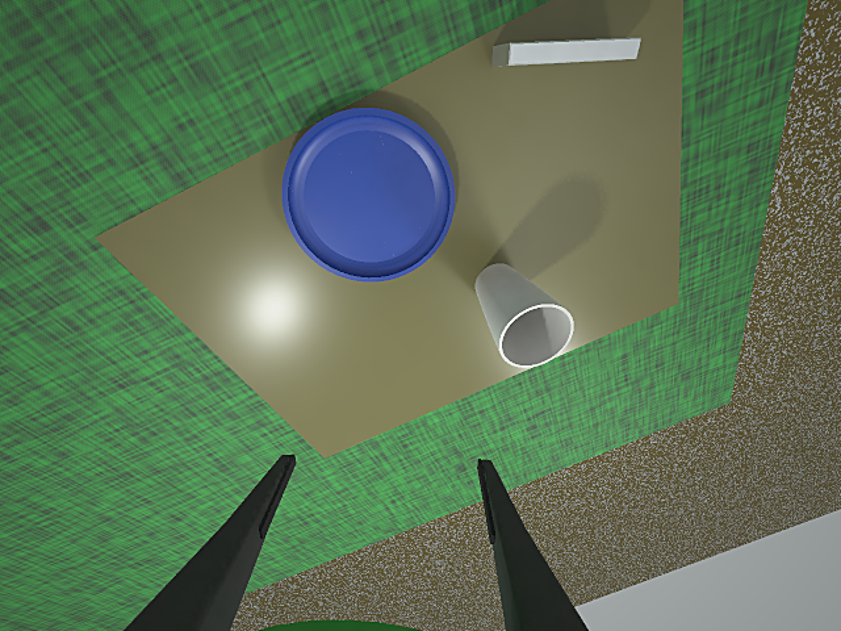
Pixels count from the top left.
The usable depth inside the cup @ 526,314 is 9.0 cm.
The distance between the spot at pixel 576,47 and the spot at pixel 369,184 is 16.5 cm.
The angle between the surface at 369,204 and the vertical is 90 degrees.
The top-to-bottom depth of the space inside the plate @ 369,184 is 0.9 cm.
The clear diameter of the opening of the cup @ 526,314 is 5.7 cm.
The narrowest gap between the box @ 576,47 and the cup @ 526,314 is 15.2 cm.
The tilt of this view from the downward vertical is 34 degrees.
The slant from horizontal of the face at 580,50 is 0 degrees.
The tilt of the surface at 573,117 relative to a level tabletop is 0 degrees.
